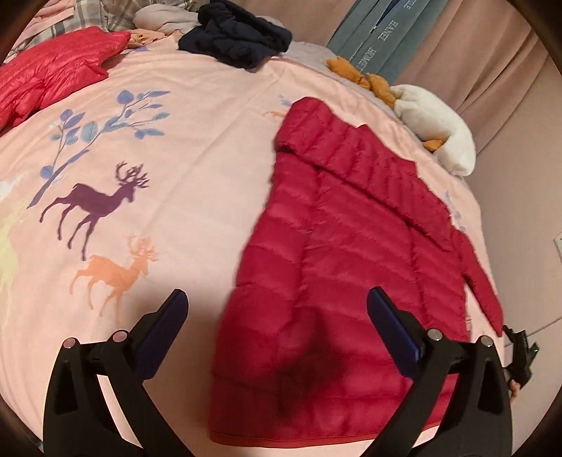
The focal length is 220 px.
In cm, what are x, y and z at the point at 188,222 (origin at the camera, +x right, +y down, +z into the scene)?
(-7.7, -0.6, 17.5)

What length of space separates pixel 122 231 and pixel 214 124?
0.201 m

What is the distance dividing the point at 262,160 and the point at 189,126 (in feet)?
0.369

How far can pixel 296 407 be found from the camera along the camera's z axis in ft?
0.365

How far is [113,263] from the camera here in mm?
127

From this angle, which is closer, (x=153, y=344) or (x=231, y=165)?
(x=153, y=344)

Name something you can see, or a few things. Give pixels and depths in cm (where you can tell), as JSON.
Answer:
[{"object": "white plush goose", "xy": [436, 129], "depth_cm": 63.8}, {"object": "pink bedspread", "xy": [175, 183], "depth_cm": 19.1}, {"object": "dark navy garment", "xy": [239, 42]}]

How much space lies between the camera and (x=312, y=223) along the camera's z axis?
0.209 meters

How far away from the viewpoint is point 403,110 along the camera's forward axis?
0.673m

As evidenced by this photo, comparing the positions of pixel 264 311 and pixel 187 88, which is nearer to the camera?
pixel 264 311

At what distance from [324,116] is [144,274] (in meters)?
0.343

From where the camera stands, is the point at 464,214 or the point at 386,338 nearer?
the point at 386,338

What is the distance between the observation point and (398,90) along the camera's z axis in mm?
674

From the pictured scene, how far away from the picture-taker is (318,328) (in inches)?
5.77

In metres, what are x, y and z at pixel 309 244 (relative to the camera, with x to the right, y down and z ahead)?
(0.027, 0.013, 0.191)

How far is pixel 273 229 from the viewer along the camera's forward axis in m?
0.186

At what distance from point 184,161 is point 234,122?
0.413 ft

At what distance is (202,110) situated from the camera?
282 millimetres
